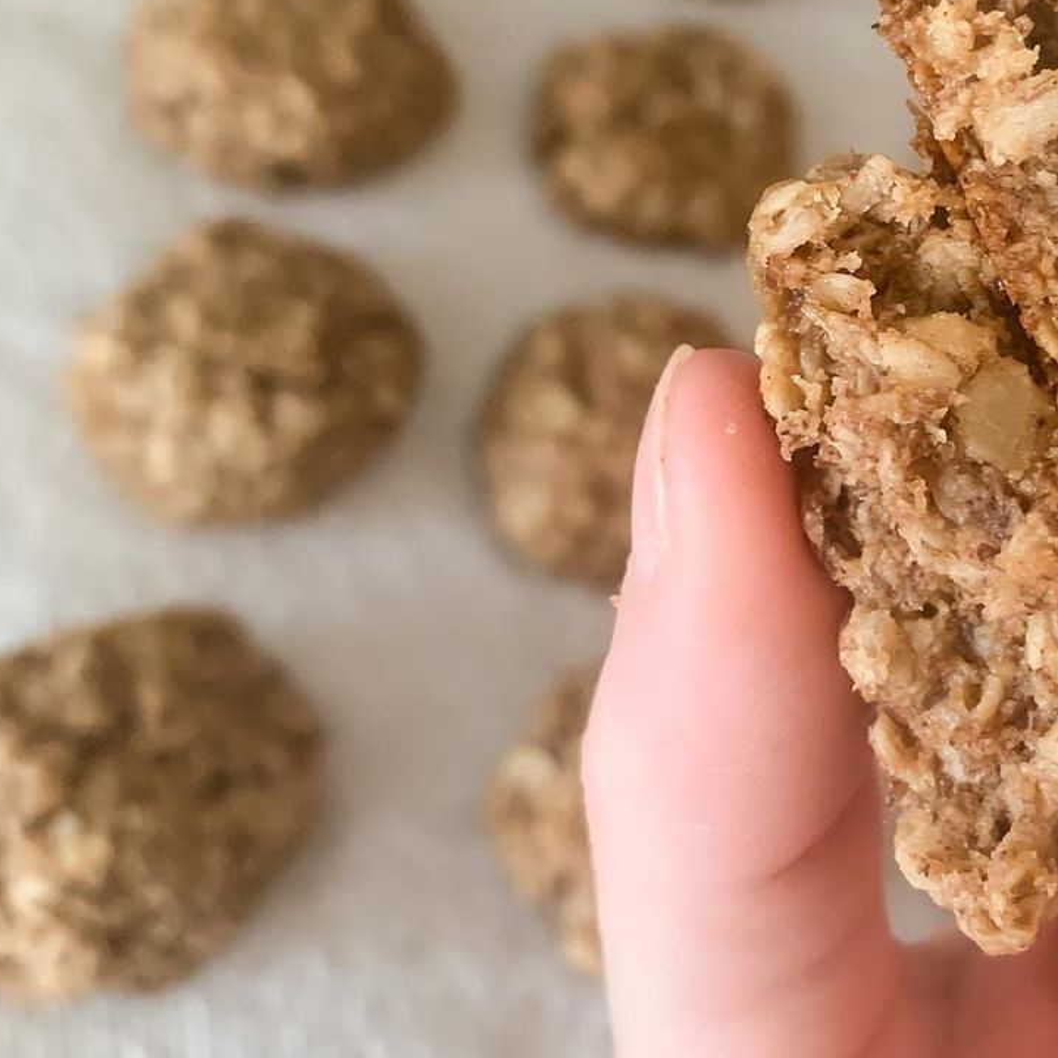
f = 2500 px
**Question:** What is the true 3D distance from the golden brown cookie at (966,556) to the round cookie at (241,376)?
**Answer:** ~14.0cm.

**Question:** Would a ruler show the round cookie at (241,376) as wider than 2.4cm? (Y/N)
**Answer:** Y.

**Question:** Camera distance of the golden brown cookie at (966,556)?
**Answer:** ~19.6cm.

